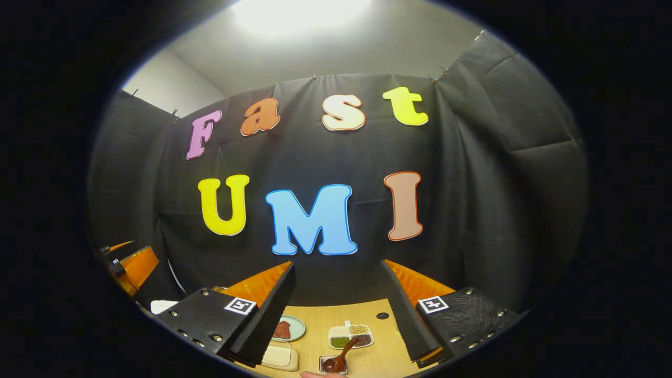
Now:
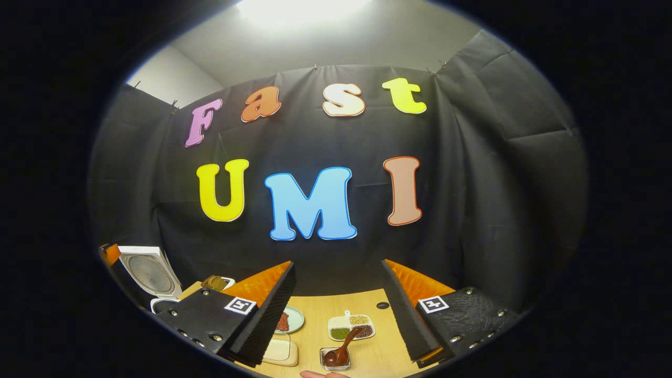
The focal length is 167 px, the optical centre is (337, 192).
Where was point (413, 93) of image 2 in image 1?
[415, 103]
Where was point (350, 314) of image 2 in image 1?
[350, 324]
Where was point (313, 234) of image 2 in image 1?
[314, 250]
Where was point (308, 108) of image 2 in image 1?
[308, 122]
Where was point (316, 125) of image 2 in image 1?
[316, 139]
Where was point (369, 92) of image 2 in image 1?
[369, 103]
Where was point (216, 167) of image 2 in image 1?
[217, 181]
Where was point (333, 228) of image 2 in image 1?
[333, 244]
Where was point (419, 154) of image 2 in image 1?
[420, 168]
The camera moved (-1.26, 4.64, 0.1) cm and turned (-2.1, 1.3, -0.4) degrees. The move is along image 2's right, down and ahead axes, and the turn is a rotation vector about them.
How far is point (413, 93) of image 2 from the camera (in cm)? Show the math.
Same point in image 1: (415, 103)
Lens distortion: too large to triangulate
Depth ~ 64.6 cm
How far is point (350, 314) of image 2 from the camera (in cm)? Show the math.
Same point in image 1: (350, 324)
Lens distortion: too large to triangulate
Depth ~ 48.0 cm
